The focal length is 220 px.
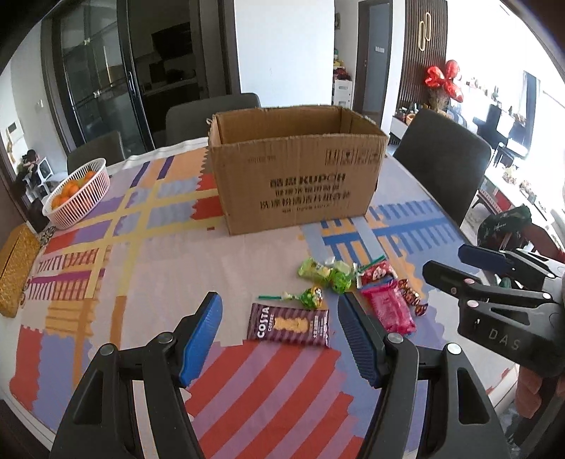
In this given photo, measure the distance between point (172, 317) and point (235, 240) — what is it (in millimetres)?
146

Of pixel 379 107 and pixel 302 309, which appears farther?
pixel 379 107

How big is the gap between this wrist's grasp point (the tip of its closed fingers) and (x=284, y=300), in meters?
0.131

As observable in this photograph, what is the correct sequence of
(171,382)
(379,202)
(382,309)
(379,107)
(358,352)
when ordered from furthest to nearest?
(379,107) > (379,202) > (382,309) > (358,352) > (171,382)

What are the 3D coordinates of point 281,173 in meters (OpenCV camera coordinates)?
(0.003, -0.081, 0.258)

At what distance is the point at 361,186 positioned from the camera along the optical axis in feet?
0.973

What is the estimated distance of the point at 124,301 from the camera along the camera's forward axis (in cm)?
25.3

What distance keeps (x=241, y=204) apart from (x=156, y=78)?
3.804 meters

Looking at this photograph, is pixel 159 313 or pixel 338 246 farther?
pixel 338 246

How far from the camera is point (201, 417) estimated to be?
16.3 centimetres

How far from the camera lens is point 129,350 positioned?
2.57 inches

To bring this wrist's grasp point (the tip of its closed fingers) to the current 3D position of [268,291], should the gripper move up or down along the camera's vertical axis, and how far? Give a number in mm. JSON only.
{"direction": "down", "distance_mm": 30}

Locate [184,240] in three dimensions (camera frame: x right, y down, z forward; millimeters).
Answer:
(-155, 0, 328)

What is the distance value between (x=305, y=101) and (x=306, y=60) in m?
0.297

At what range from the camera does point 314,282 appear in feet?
0.900

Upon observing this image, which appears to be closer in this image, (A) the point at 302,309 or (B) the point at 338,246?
(A) the point at 302,309

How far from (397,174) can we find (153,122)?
3.575 meters

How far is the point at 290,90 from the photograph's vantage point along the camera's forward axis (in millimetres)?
1156

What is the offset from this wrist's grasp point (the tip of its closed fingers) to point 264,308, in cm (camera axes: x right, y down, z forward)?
(-1.8, 4.6, 11.6)

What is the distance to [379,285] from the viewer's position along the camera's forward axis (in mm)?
259

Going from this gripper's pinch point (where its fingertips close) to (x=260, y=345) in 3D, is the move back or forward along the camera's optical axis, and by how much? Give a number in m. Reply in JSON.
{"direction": "forward", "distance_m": 0.092}

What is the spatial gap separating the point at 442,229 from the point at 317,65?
129.6 cm

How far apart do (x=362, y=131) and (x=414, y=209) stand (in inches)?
7.33

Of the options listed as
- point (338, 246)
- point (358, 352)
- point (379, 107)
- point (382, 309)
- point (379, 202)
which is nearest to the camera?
point (358, 352)

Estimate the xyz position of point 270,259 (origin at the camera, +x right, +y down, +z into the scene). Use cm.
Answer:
(-1.3, 2.7, 30.0)

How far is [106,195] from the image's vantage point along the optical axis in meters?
0.448

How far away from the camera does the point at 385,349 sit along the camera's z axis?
68mm
